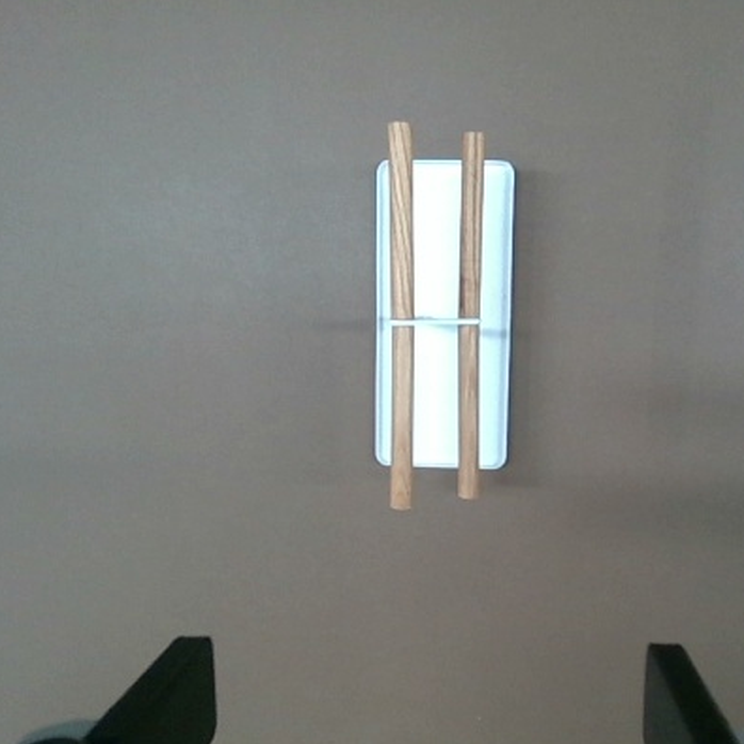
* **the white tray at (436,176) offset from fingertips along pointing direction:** 39.3cm
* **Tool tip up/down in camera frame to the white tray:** up
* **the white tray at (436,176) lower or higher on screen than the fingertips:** higher
